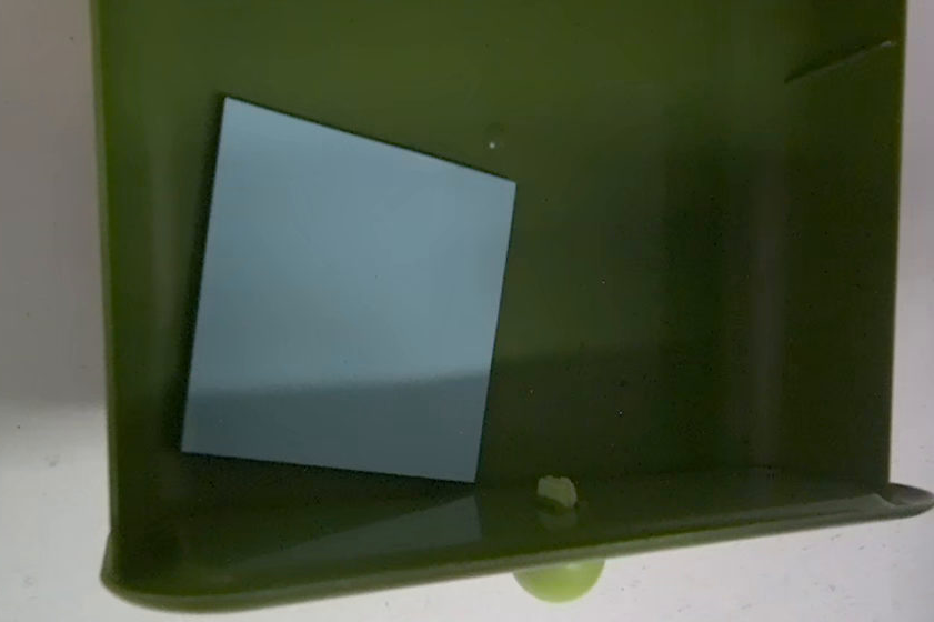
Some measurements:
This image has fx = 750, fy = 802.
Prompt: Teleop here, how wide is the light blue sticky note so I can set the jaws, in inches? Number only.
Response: 3.0

